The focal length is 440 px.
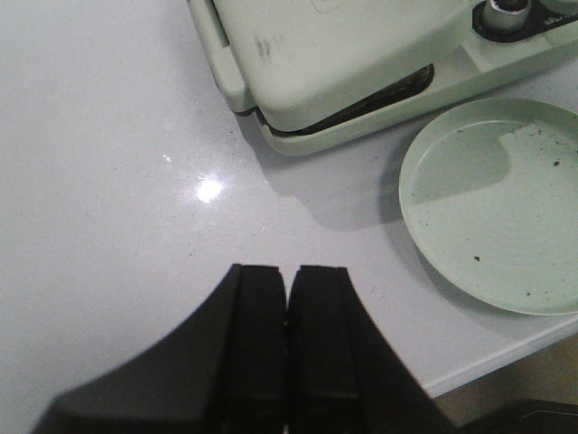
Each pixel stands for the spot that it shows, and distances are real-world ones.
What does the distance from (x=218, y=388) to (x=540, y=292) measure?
32.5 centimetres

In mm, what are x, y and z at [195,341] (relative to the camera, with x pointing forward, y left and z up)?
(78, 16, -25)

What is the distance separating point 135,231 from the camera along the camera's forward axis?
39.1 cm

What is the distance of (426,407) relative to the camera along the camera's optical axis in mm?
68

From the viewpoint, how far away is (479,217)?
35.6cm

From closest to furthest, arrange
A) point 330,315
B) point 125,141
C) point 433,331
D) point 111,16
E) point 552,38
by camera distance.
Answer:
point 330,315 → point 433,331 → point 552,38 → point 125,141 → point 111,16

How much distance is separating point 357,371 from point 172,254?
0.322 metres

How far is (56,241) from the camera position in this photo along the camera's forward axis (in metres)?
0.394

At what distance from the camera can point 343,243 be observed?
1.201ft

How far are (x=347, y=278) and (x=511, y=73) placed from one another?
333 millimetres

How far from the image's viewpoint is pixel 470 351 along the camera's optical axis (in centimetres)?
32.1

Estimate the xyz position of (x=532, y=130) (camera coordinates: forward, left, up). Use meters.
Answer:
(0.384, -0.208, 0.057)

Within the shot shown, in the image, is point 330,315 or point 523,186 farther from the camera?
point 523,186

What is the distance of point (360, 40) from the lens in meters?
0.307

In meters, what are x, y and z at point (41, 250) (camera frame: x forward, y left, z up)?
(0.392, 0.217, -0.047)

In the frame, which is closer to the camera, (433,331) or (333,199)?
(433,331)

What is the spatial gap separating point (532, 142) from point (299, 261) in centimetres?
22.2

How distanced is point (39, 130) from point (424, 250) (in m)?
0.388

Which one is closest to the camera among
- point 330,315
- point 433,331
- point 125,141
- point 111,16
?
point 330,315

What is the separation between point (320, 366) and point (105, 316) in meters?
0.331

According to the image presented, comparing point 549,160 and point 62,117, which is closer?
point 549,160

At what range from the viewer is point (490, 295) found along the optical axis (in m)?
0.330

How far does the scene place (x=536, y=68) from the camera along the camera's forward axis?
37.5 centimetres
